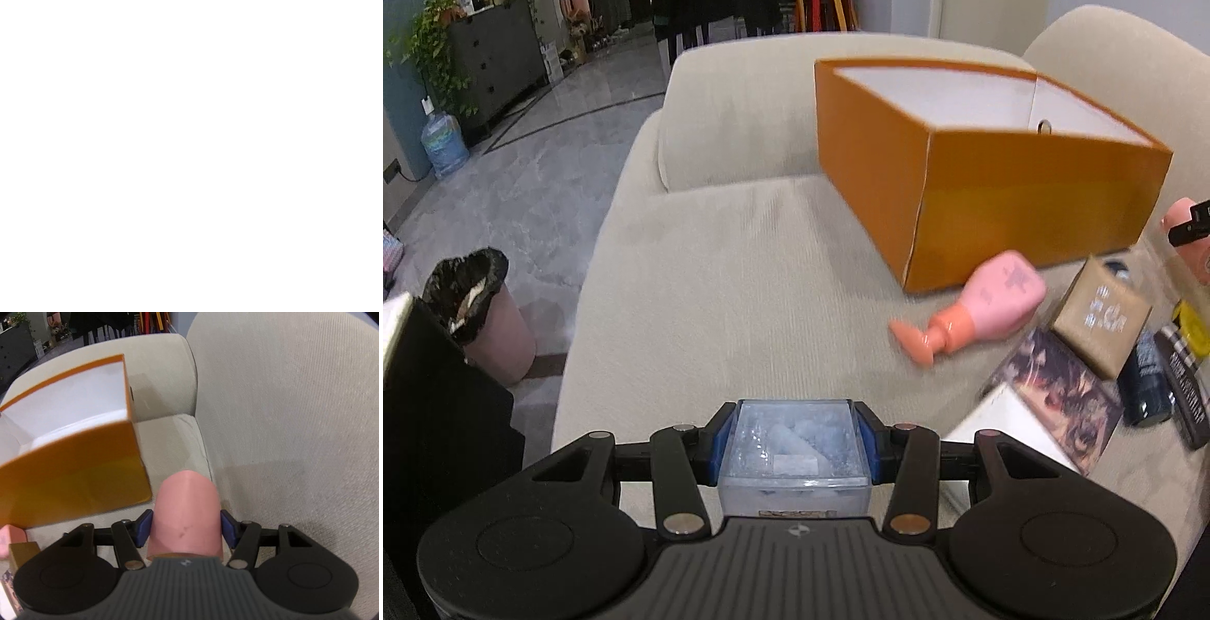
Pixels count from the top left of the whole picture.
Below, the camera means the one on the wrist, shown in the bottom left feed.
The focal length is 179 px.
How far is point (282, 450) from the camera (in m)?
0.134
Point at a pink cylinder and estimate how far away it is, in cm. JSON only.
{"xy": [186, 513], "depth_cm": 10.4}
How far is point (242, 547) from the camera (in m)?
0.069
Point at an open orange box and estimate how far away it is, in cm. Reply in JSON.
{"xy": [70, 473], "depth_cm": 11.8}
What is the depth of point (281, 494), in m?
0.135
